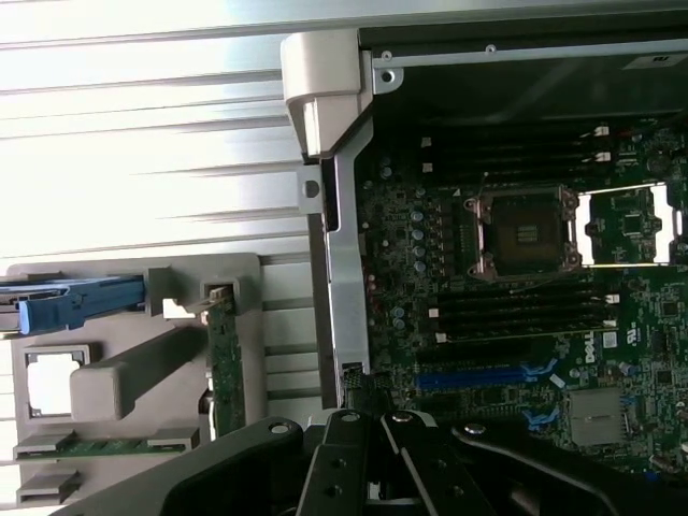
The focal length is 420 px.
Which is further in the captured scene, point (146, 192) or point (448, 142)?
point (146, 192)

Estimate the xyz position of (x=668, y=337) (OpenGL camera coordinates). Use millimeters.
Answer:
(278, -63, -357)

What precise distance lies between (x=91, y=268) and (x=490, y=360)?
0.350 m

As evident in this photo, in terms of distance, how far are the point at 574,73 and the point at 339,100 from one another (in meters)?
0.154

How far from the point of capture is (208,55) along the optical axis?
0.363 metres

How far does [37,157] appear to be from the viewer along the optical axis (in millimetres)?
368

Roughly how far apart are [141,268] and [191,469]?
12.59 inches

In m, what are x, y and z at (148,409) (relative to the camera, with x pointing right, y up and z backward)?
(-0.169, -0.127, -0.366)

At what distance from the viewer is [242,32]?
36.2cm

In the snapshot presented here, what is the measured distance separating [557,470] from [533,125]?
0.327 metres

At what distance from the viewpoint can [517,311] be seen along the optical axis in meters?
0.352

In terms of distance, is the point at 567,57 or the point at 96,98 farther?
the point at 96,98

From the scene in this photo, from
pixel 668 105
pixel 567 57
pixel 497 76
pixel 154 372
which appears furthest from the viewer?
pixel 668 105

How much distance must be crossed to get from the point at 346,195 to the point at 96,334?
0.280 metres

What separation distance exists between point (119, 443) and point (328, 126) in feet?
1.057

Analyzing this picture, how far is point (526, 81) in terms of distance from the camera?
25.5 centimetres

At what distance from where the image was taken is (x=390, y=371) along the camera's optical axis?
0.355m

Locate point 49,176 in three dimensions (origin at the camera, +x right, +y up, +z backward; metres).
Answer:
(-0.257, 0.076, -0.368)

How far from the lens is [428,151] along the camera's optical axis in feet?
1.110

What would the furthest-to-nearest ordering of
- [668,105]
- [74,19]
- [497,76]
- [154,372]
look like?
[74,19] → [668,105] → [154,372] → [497,76]

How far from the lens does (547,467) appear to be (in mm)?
83

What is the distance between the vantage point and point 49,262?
364 millimetres
